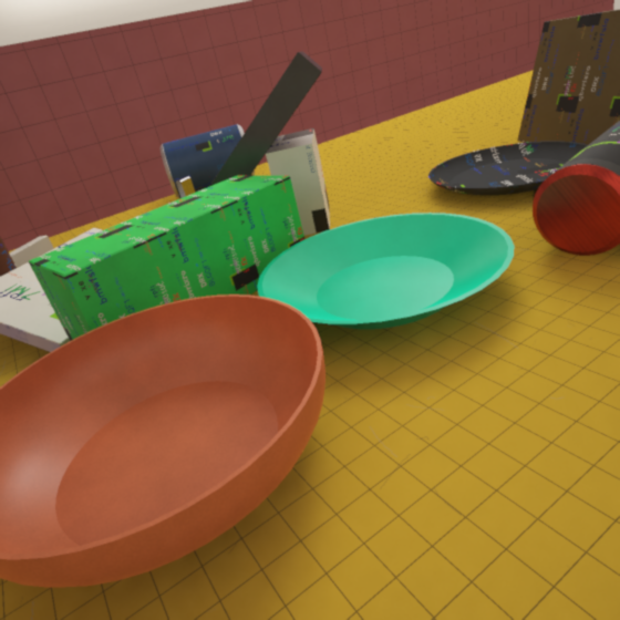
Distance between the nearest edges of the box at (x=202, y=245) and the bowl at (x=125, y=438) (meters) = 0.016
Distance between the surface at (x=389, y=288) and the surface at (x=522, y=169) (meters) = 0.234
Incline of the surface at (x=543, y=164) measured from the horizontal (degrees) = 0
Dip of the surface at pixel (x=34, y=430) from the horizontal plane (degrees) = 50
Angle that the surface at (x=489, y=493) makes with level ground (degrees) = 0
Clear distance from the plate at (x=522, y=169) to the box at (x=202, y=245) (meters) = 0.137
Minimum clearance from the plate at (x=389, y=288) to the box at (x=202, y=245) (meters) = 0.011
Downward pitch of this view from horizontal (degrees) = 27
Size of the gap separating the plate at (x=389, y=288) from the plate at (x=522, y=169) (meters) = 0.074
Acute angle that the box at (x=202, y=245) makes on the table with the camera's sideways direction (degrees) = 46
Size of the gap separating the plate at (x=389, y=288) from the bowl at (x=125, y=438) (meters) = 0.011
